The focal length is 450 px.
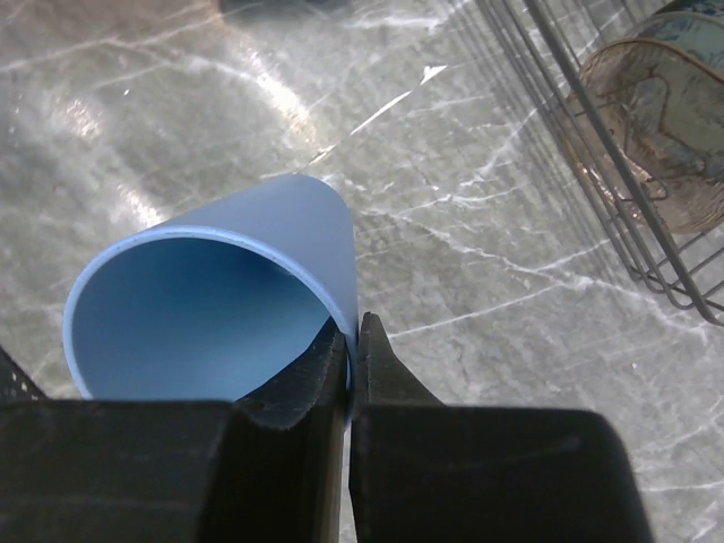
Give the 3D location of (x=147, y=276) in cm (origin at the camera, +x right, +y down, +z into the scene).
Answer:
(-7.7, 0.3, 15.3)

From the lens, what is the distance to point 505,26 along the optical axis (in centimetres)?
37.4

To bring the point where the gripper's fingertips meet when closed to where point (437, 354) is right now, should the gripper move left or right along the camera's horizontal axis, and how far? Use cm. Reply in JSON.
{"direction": "right", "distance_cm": 6.6}

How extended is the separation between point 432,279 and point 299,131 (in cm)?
16.9

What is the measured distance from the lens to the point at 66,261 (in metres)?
0.354

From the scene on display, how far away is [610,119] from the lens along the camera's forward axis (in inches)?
14.04

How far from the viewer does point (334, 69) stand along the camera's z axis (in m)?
0.362

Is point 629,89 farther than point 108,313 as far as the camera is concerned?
Yes

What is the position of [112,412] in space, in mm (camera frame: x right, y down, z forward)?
(-20, 11, 34)

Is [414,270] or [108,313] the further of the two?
[414,270]

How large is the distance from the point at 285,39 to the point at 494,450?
15.19 inches

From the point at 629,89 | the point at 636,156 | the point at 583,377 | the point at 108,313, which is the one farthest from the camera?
the point at 583,377

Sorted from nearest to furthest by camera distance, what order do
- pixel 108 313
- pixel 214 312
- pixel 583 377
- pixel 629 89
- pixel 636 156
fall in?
pixel 108 313 < pixel 214 312 < pixel 629 89 < pixel 636 156 < pixel 583 377

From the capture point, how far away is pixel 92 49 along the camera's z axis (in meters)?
0.338

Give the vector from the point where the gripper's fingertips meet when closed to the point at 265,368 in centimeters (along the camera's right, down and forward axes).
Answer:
(-3.9, 2.4, 3.9)

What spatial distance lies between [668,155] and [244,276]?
32.3 centimetres

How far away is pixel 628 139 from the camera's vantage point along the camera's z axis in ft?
1.160

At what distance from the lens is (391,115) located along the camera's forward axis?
0.372 meters

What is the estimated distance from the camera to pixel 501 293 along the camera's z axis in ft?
1.321

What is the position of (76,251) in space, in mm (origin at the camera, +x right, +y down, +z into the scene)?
(-236, -14, 354)

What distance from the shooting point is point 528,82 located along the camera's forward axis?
0.382 meters

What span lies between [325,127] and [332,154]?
23mm

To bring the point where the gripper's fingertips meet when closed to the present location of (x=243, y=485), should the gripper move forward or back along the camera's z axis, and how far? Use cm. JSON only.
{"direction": "back", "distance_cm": 11.2}

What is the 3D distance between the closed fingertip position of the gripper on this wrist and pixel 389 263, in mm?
239

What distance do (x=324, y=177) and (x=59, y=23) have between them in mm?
228

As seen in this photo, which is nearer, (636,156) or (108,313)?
(108,313)

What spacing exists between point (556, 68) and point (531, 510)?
0.429m
